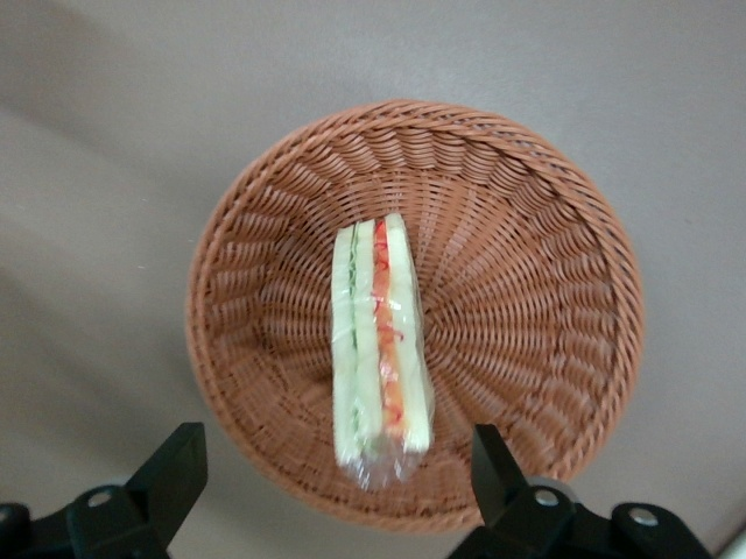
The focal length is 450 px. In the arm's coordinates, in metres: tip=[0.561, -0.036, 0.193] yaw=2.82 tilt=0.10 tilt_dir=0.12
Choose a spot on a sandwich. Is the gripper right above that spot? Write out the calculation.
Sandwich: at (379, 347)
Going straight down, the gripper lands at: (367, 347)
Error right in the picture ≈ 0.006 m
Error up in the picture ≈ 0.000 m
Picture right, in the arm's axes = (cos(yaw), sin(yaw)) = (cos(2.82), sin(2.82)) = (-0.949, 0.316)
Picture up, in the arm's axes = (-sin(yaw), cos(yaw)) = (-0.316, -0.949)
Move = error right × picture right + error up × picture up = 0.006 × (-0.949, 0.316) + 0.000 × (-0.316, -0.949) = (-0.006, 0.002) m
Target = tip + move = (0.561, -0.036) + (-0.006, 0.002) = (0.555, -0.034) m
Length of the move = √((-0.006)² + 0.002²) = 0.006 m
Lined up (within 0.02 m)? 0.006 < 0.02, so yes
